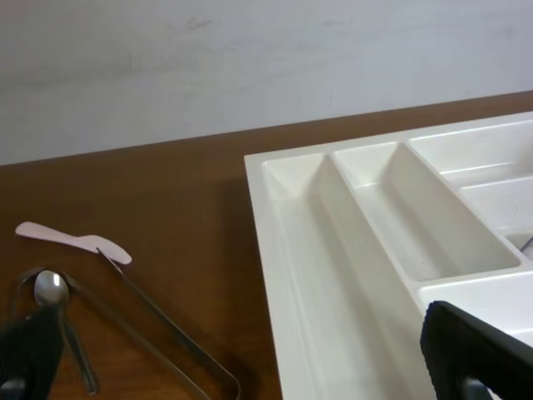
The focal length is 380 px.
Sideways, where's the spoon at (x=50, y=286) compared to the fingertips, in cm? left: 17.5
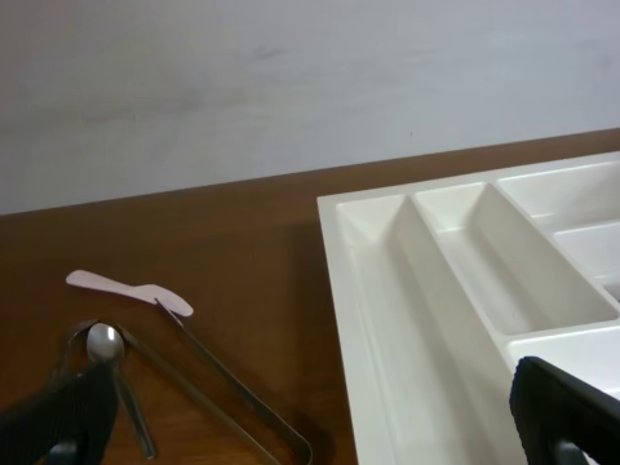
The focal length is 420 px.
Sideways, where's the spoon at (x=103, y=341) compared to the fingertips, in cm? left: 17.5
